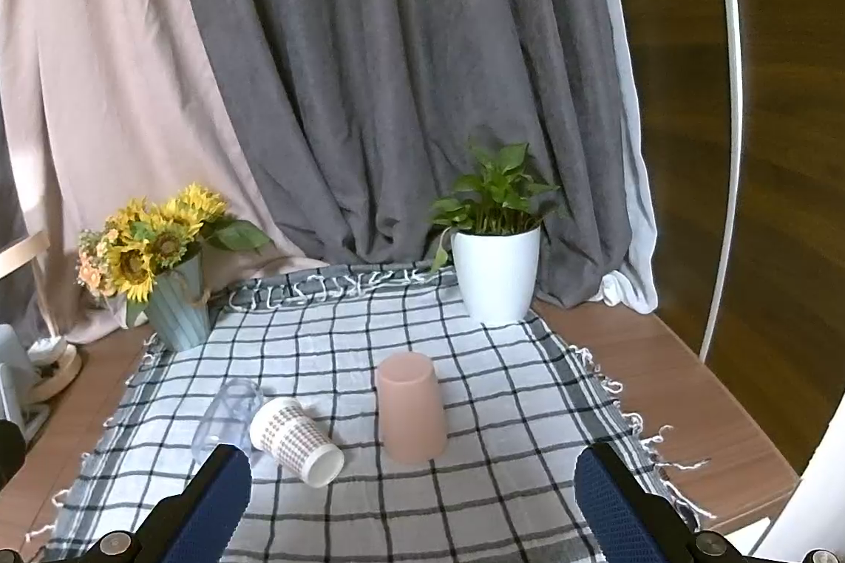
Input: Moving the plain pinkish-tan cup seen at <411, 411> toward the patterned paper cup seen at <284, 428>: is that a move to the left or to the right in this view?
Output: left
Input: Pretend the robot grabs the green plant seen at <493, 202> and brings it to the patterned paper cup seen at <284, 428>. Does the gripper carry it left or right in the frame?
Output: left
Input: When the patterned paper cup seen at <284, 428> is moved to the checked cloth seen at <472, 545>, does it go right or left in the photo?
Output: right
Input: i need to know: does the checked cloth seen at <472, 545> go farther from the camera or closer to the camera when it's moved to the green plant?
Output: farther
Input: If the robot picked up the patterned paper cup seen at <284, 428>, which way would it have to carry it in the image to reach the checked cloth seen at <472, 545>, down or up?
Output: down
